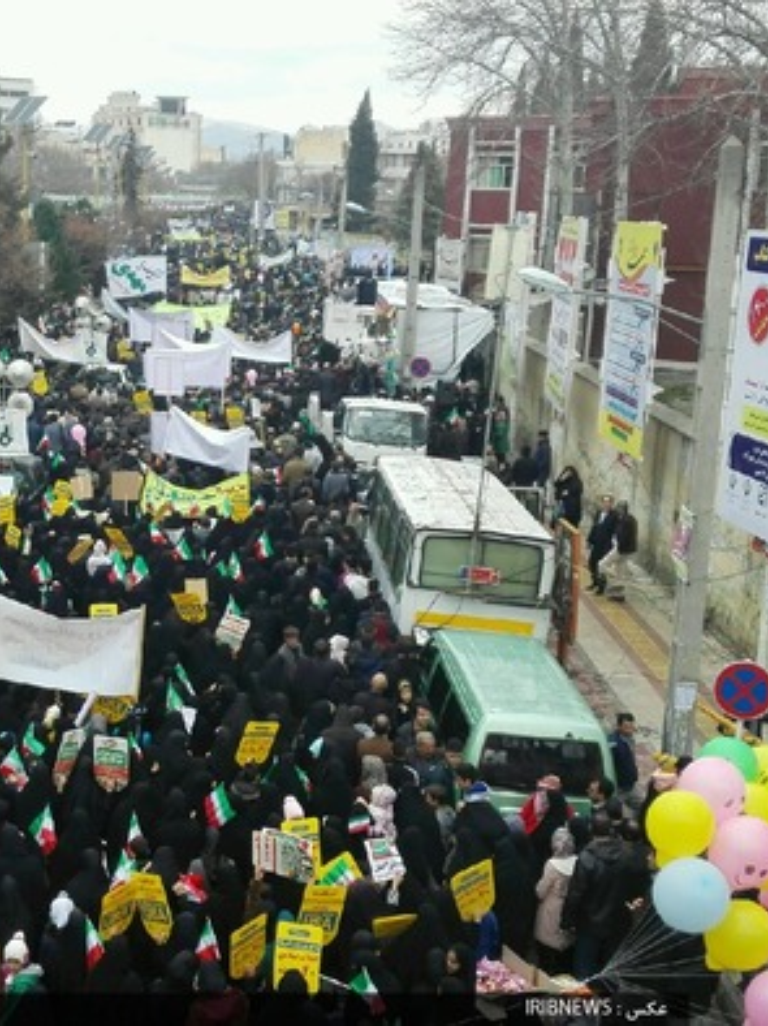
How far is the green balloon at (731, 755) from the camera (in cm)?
960.9
